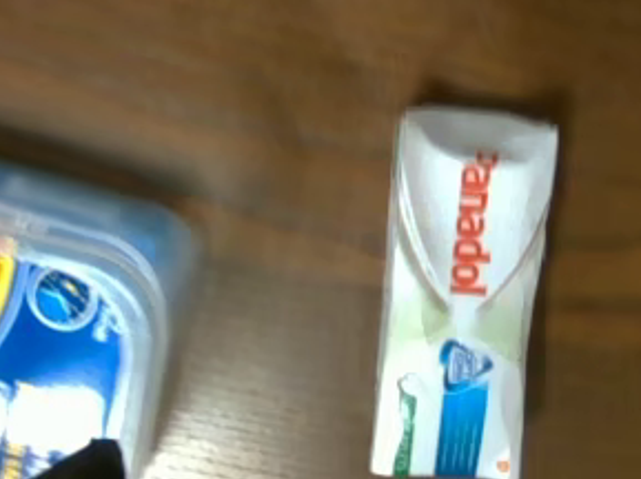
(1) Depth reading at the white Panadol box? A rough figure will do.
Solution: 22cm
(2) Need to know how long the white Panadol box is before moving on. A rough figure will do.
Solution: 12cm
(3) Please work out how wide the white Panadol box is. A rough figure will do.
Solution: 5cm
